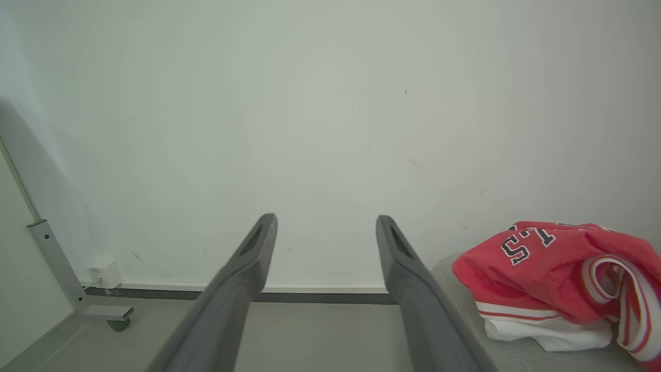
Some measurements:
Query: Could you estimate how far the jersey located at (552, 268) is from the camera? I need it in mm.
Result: 211mm
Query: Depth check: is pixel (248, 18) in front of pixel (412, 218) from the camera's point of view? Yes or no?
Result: Yes
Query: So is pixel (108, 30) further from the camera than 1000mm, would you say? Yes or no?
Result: No
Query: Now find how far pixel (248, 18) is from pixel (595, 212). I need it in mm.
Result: 890mm
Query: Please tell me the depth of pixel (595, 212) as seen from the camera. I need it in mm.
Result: 565mm
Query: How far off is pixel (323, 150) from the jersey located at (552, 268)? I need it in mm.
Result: 485mm
